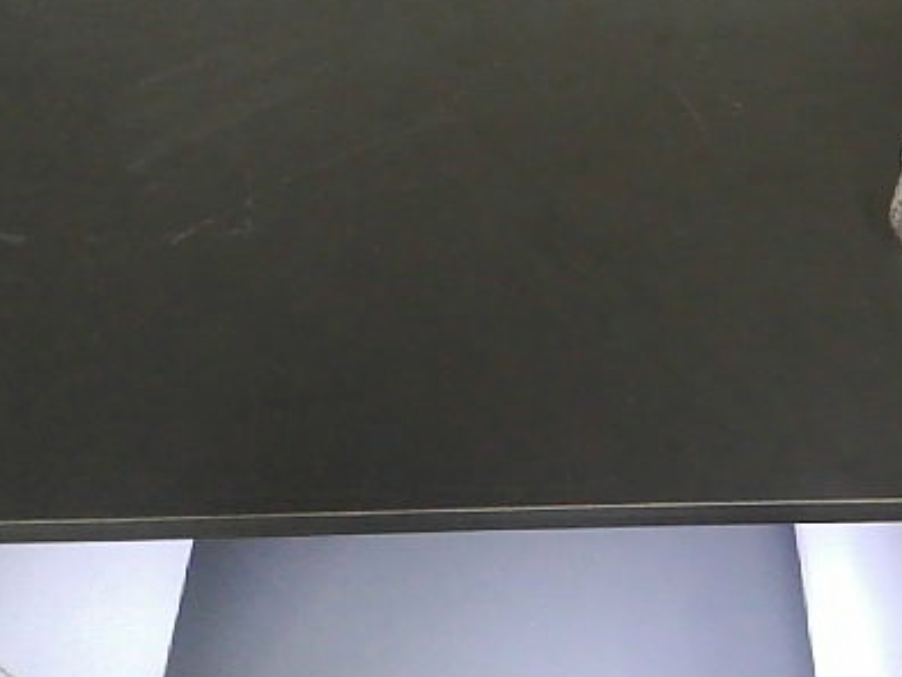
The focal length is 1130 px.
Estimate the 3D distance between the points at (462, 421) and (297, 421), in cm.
8.5
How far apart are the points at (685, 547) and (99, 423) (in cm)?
87.7
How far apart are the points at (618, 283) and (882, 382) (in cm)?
15.2
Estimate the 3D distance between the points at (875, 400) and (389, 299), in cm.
26.8
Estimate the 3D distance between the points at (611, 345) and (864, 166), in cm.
19.8
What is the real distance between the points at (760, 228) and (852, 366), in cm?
10.2
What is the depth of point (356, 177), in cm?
67.7
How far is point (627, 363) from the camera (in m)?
0.60
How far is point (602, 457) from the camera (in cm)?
56.6
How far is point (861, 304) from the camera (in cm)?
61.9
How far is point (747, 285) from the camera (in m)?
0.63
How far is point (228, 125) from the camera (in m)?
0.71
